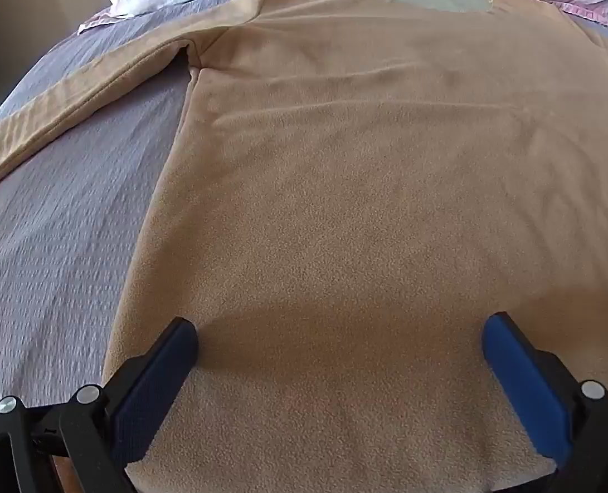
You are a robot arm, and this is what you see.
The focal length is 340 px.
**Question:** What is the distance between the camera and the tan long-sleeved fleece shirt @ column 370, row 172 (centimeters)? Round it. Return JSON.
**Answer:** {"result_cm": 14}

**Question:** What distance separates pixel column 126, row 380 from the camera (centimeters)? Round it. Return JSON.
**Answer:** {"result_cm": 7}

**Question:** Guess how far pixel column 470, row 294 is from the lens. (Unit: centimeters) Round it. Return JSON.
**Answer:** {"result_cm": 11}

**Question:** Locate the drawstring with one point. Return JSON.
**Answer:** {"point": null}

